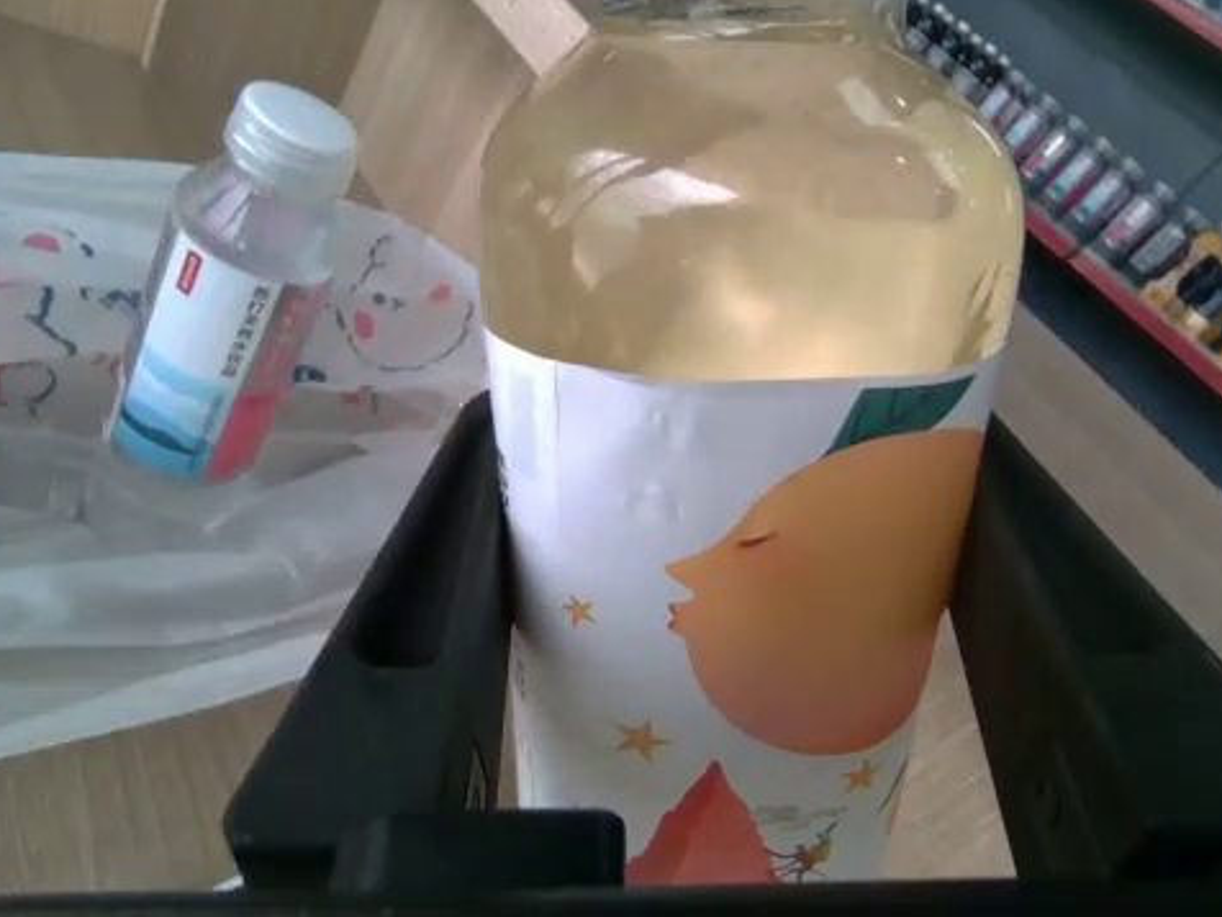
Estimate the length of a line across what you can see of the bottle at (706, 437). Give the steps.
Actual size: about 5.3 cm
Edges: (496, 437), (981, 437)
Apparent size = 981 - 496 = 485 px
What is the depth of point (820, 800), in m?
0.11
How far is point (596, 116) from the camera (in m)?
0.08
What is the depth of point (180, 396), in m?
0.30
